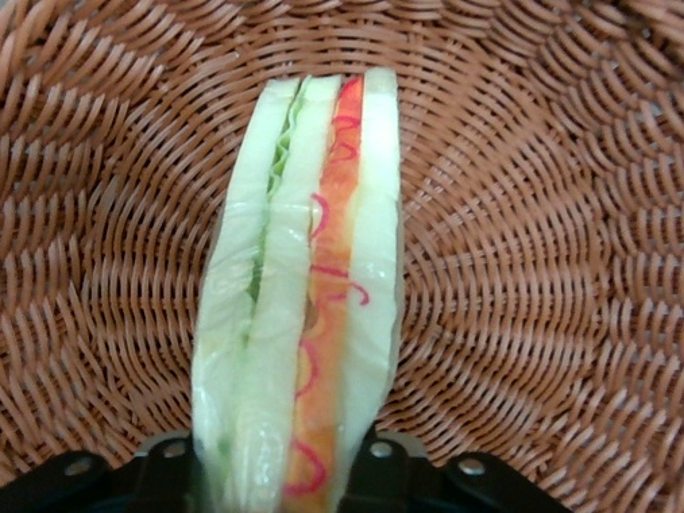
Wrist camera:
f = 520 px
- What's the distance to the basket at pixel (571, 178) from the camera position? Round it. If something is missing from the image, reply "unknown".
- Approx. 21 cm.
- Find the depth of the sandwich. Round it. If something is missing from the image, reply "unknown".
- Approx. 14 cm.
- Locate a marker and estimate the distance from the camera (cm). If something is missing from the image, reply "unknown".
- unknown
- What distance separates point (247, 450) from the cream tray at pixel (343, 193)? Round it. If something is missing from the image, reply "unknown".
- unknown
